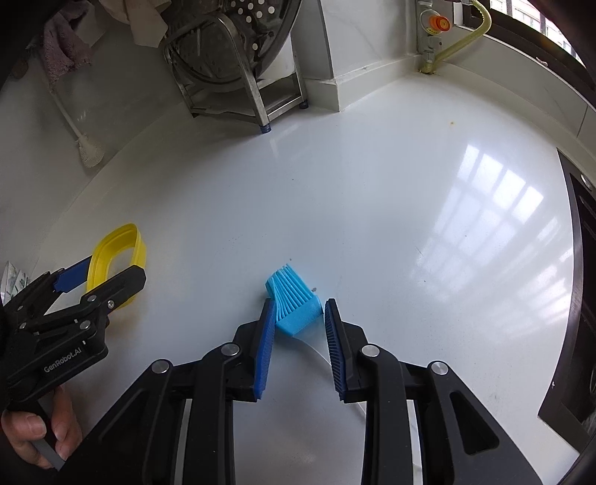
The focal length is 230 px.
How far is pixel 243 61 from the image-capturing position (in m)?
0.167

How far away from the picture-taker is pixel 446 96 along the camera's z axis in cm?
24.9

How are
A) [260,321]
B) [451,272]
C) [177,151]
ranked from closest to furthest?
1. [260,321]
2. [451,272]
3. [177,151]

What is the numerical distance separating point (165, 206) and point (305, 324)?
0.200 metres

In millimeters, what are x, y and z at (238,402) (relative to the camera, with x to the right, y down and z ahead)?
(-37, 90, 114)

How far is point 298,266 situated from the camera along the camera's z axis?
0.152m

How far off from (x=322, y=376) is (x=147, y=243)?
0.661 ft

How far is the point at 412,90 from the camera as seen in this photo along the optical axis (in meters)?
0.264

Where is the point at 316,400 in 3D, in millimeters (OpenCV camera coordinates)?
(10, 82, 109)

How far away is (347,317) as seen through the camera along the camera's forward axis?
0.426 feet

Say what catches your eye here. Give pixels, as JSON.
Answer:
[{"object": "yellow gas hose", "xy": [462, 41]}]

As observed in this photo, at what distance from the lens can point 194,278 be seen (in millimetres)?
163

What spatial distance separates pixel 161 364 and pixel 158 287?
0.124 meters

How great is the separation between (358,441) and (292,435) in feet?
0.122

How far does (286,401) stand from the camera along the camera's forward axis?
0.111 meters

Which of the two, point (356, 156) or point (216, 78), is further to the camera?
point (216, 78)

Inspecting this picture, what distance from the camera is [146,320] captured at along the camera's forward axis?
0.153 m

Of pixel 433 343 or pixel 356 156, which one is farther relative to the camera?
pixel 356 156
